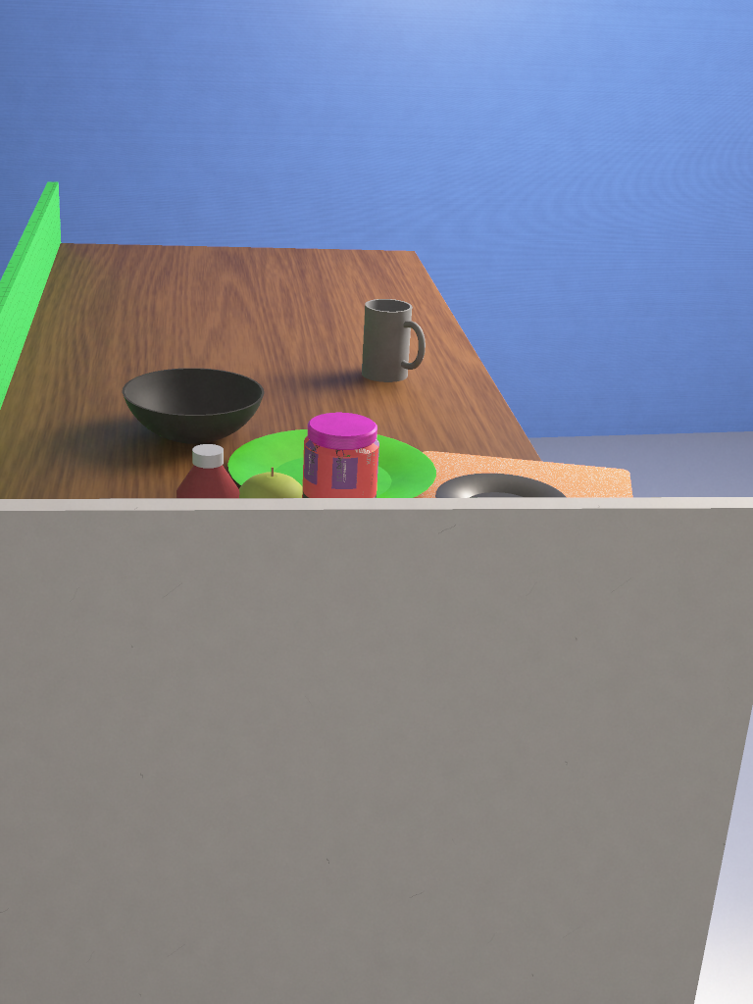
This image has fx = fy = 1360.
How much distance separates the camera from the bowl at (x=193, y=400)? Answer in m. 1.79
What is the distance between the camera and the mug at (x=389, y=340)? Answer in m. 1.93
In this photo, does the spot at pixel (x=382, y=465) lie less than 0.7 m from the point the shot was taken from? no
Checking: how far is the spot at pixel (x=204, y=425) from my camera right now? Answer in m. 1.65
distance camera the spot at pixel (x=144, y=781)
Answer in m. 1.06
